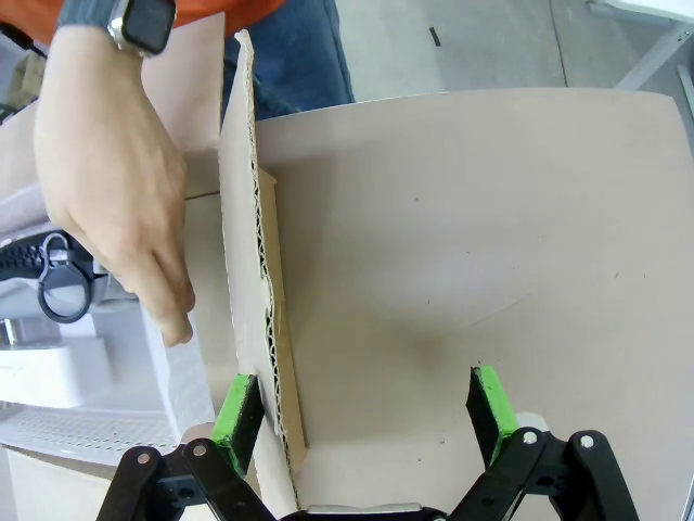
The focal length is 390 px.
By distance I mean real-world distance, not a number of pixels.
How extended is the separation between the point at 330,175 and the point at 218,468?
0.923ft

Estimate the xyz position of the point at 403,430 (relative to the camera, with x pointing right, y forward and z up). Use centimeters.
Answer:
(4.8, 31.6, -13.9)

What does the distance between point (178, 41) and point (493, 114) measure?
0.279 meters

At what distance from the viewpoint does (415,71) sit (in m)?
1.182

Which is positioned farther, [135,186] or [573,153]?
[573,153]

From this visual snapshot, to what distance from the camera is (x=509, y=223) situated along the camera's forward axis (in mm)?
309

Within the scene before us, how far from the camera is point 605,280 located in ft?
0.960

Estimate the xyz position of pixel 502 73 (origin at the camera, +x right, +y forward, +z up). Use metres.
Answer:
(0.515, 1.132, 0.651)

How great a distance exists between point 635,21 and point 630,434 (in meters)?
1.596

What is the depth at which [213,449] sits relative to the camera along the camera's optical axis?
3.73 inches

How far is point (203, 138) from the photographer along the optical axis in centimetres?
24.7

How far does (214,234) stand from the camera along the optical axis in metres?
0.348

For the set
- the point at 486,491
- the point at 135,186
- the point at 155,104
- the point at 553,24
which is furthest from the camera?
the point at 553,24

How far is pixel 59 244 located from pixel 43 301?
53 mm

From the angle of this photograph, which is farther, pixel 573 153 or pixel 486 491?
pixel 573 153

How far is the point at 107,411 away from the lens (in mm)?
342

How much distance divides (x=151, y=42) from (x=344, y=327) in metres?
0.257

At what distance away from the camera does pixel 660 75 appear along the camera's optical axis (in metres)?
0.974

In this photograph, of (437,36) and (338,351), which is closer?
(338,351)

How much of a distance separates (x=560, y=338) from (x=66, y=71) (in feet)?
1.303

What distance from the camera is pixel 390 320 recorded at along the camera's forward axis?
1.056 feet

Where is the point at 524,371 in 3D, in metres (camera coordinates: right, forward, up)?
(0.148, 0.301, -0.087)

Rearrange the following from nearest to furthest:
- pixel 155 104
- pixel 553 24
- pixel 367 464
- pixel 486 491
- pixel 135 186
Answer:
pixel 486 491 → pixel 135 186 → pixel 155 104 → pixel 367 464 → pixel 553 24
